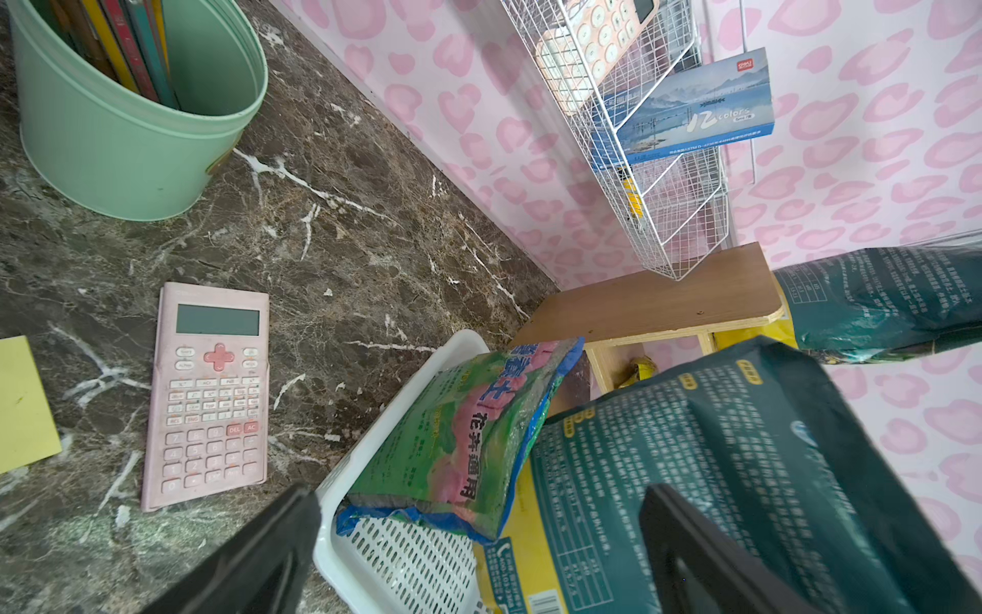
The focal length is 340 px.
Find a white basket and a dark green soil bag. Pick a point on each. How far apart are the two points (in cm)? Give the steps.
White basket: at (397, 568), depth ≈ 39.7 cm
Dark green soil bag: at (881, 303), depth ≈ 40.9 cm
Difference across the image ≈ 64.2 cm
Depth difference = 40.9 − 39.7 = 1.2 cm
Total distance = √(difference across the image² + depth difference²) = √(64.2² + 1.2²) = 64.2 cm
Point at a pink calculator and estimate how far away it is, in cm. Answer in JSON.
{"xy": [209, 395], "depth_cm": 28.4}
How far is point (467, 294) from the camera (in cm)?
59.3
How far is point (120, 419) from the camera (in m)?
0.254
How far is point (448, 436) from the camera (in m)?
0.267
